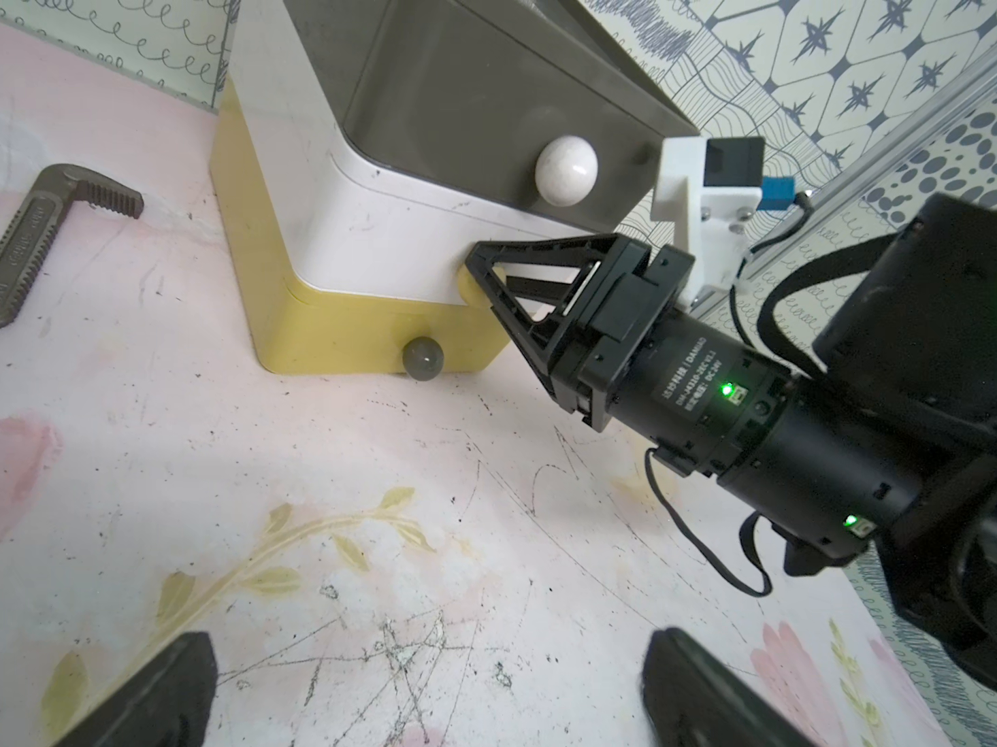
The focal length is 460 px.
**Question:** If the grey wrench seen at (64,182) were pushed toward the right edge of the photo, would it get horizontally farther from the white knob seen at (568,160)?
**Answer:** No.

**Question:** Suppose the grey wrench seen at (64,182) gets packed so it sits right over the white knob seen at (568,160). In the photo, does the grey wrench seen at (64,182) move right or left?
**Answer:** Right.

